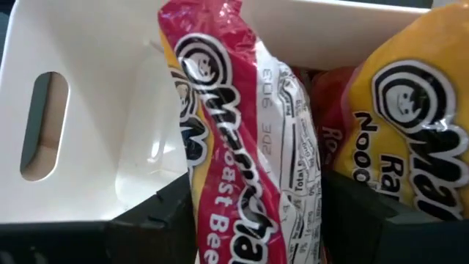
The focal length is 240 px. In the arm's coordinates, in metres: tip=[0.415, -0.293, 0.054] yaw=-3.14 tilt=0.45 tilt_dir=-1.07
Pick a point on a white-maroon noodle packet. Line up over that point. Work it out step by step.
White-maroon noodle packet: pixel (242, 147)
Where the gripper would land: (261, 172)
Offset right in the image ~ 0.001 m
Offset up in the image ~ 0.013 m
Image right, in the arm's axes = (cos(yaw), sin(yaw)) = (cos(-3.14), sin(-3.14)) = (-1.000, -0.002)
Image up, in the arm's axes = (-sin(yaw), cos(yaw)) = (0.002, -1.000)
Move = offset right * image right + offset up * image up = 0.001 * (-1.000, -0.002) + 0.013 * (0.002, -1.000) = (-0.001, -0.013) m
Goal = tip + move = (0.415, -0.293) + (-0.001, -0.013) = (0.414, -0.306) m
Distance to move = sqrt((-0.001)**2 + (-0.013)**2) = 0.013 m
Lined up already (within 0.02 m)? 0.013 < 0.02, so yes
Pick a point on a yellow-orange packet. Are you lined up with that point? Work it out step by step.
Yellow-orange packet: pixel (410, 125)
Where the gripper would land: (261, 172)
Offset right in the image ~ 0.047 m
Offset up in the image ~ 0.019 m
Image right, in the arm's axes = (cos(yaw), sin(yaw)) = (cos(-3.14), sin(-3.14)) = (-1.000, -0.002)
Image up, in the arm's axes = (-sin(yaw), cos(yaw)) = (0.002, -1.000)
Move = offset right * image right + offset up * image up = 0.047 * (-1.000, -0.002) + 0.019 * (0.002, -1.000) = (-0.047, -0.019) m
Goal = tip + move = (0.415, -0.293) + (-0.047, -0.019) = (0.368, -0.312) m
Distance to move = sqrt((-0.047)**2 + (-0.019)**2) = 0.051 m
Lined up (within 0.02 m)? 0.051 >= 0.02, so no
